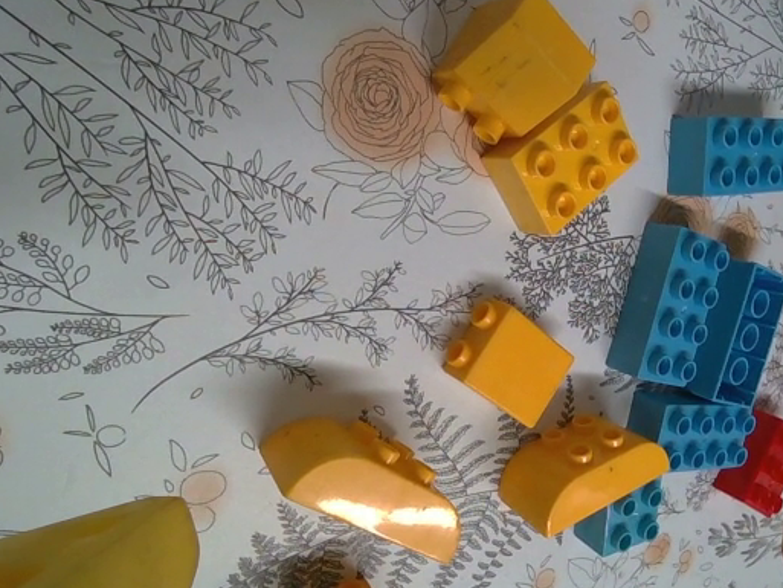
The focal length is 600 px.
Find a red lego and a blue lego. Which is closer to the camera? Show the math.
Red lego: at (776, 446), depth ≈ 30.6 cm
Blue lego: at (722, 156), depth ≈ 24.1 cm
Compare the depths: 24.1 < 30.6
Answer: blue lego
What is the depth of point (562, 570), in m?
0.267
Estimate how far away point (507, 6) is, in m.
0.173
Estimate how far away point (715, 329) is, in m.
0.266
